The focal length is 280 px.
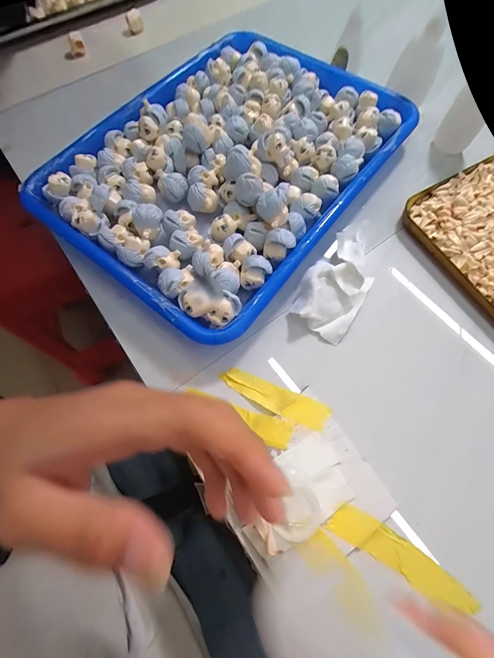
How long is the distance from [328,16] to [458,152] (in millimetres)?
363

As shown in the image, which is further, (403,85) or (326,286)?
(403,85)

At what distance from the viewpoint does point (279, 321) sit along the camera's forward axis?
0.238 metres

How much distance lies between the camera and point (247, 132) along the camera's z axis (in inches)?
10.89

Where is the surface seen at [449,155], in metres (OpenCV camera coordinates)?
(0.217, -0.186, 0.303)

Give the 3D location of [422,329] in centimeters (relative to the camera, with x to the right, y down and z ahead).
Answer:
(14.8, 0.1, 23.7)

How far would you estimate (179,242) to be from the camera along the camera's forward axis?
228 mm

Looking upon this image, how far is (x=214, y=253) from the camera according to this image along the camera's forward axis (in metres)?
0.221

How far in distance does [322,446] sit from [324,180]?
0.717ft

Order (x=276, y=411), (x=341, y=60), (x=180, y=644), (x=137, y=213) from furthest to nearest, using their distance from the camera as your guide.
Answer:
(x=341, y=60)
(x=180, y=644)
(x=137, y=213)
(x=276, y=411)

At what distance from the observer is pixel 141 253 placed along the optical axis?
231mm

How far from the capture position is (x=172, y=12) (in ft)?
1.443

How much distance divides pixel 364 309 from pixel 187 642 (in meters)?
0.341

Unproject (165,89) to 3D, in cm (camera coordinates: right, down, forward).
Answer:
(-8.7, -25.5, 30.0)

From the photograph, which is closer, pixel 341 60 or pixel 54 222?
pixel 54 222

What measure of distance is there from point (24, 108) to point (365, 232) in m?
0.459

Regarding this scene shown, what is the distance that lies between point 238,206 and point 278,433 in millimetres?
184

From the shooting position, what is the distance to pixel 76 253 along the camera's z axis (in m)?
0.242

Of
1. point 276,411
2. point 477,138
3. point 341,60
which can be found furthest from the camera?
point 341,60

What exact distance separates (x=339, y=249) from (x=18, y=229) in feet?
2.976

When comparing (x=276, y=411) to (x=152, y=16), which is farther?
(x=152, y=16)

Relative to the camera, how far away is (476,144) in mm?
288

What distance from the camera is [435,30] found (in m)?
0.258
